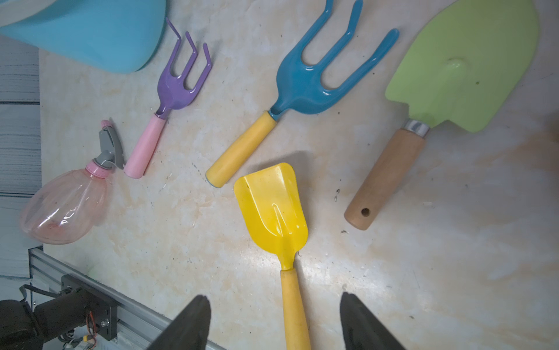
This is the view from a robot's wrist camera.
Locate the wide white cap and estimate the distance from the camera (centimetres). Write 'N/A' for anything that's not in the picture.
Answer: N/A
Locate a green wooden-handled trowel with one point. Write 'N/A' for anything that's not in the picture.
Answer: (454, 75)
